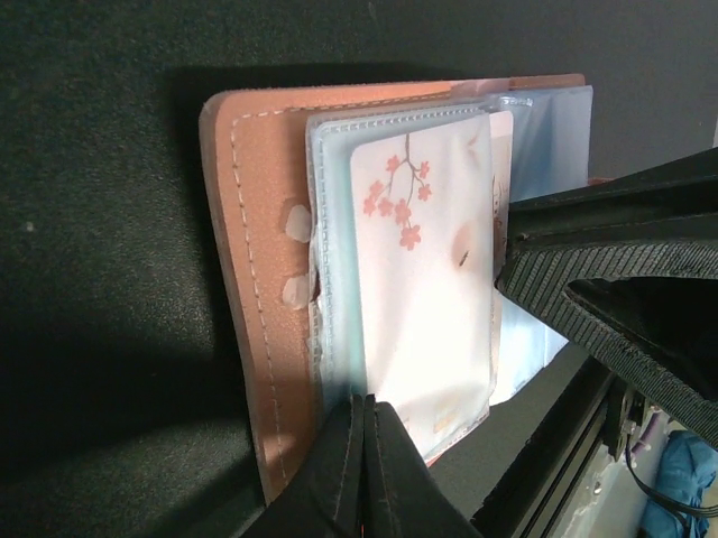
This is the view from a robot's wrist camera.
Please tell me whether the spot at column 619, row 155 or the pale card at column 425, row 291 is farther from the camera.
The spot at column 619, row 155, it's more distant.

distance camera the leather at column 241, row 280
I'd estimate 7.0 centimetres.

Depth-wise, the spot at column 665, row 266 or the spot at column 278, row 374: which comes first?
The spot at column 278, row 374.

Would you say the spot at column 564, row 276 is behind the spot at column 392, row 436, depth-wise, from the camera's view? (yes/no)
Yes

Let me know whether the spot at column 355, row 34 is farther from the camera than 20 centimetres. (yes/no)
No

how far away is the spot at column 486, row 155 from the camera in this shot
The camera is 10.2 centimetres from the spot at column 486, row 155.

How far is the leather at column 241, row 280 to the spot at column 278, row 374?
Straight line: 1.9 centimetres.

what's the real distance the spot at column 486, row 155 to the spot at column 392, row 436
roughly 6.6 centimetres

